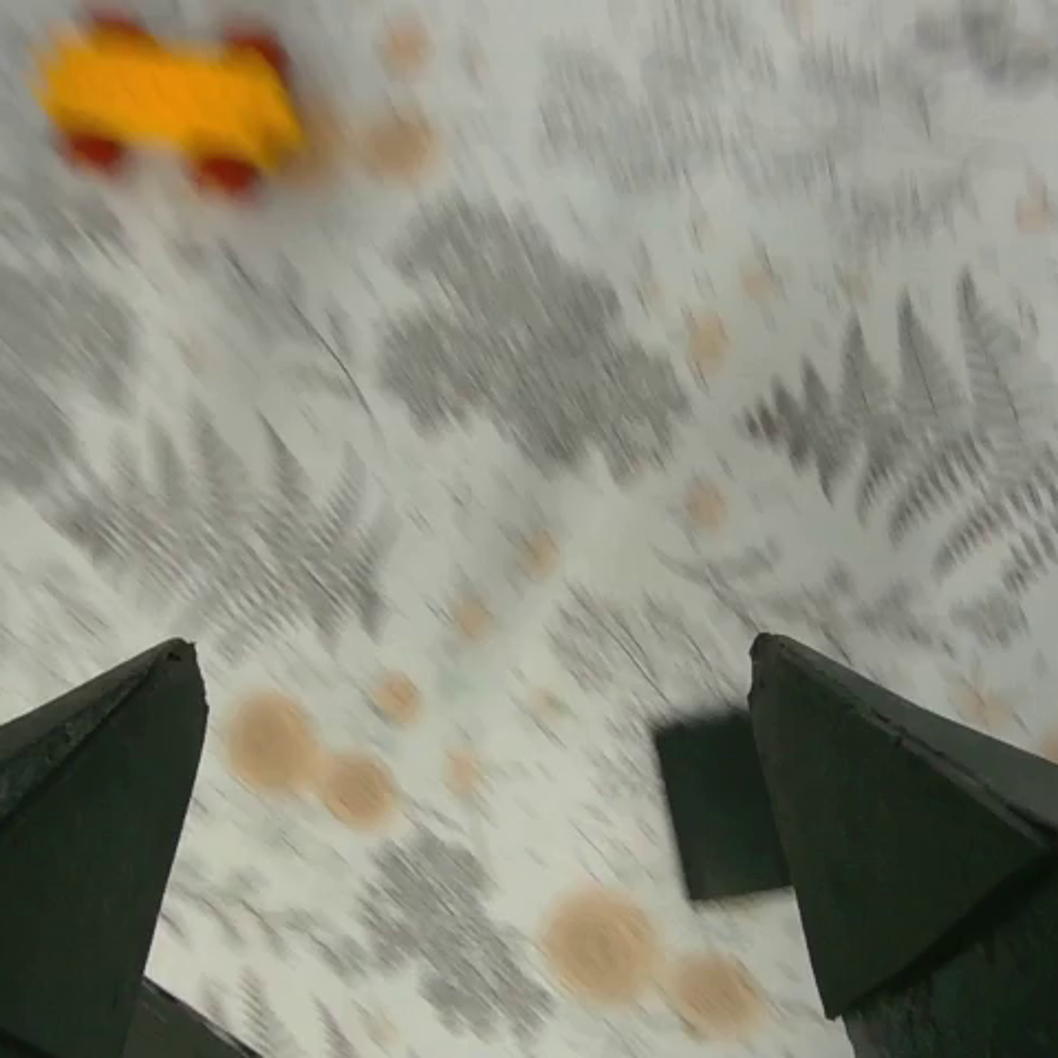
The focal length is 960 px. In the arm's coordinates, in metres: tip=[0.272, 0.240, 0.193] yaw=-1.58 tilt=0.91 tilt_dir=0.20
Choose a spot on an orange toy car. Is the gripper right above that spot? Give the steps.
Orange toy car: at (144, 89)
Spot straight below the gripper: (621, 597)
Gap right in the picture ≈ -0.178 m
Gap up in the picture ≈ 0.193 m
Picture right, in the arm's axes = (cos(yaw), sin(yaw)) = (cos(-1.58), sin(-1.58)) = (-0.009, -1.000)
Picture up, in the arm's axes = (-sin(yaw), cos(yaw)) = (1.000, -0.009)
Move = gap right × picture right + gap up × picture up = -0.178 × (-0.009, -1.000) + 0.193 × (1.000, -0.009) = (0.195, 0.176) m
Target = tip + move = (0.272, 0.240) + (0.195, 0.176) = (0.467, 0.416) m
Distance to move = √(0.195² + 0.176²) = 0.263 m
Lined up (within 0.02 m)? 0.263 ≥ 0.02, so no
